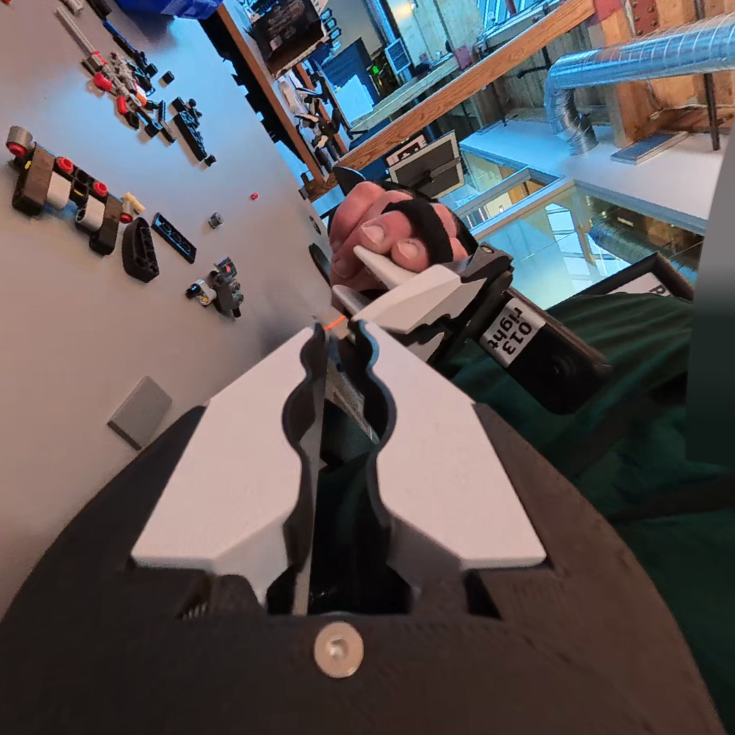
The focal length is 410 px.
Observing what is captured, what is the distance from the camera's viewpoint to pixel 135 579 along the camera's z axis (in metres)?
0.06

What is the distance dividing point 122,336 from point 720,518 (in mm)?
318

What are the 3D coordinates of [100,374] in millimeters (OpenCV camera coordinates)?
(-108, 3, 156)

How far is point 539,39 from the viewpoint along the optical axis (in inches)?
135.82

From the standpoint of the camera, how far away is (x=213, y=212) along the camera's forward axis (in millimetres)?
325

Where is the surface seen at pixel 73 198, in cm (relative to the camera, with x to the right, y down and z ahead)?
(-13.3, -7.6, 17.4)

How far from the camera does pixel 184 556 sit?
2.42 inches

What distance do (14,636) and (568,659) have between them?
0.233 feet

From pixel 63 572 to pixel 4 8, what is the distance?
302 mm

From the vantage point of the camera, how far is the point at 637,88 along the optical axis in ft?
12.20

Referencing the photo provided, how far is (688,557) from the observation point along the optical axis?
223 mm

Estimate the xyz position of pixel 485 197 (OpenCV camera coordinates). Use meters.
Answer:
(1.419, -2.099, 5.113)

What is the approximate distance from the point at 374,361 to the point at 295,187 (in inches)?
25.01

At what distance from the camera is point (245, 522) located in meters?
0.07

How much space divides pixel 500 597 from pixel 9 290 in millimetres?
176

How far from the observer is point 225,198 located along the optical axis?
0.36 metres

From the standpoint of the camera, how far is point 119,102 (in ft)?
0.85

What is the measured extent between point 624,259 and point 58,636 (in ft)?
16.26
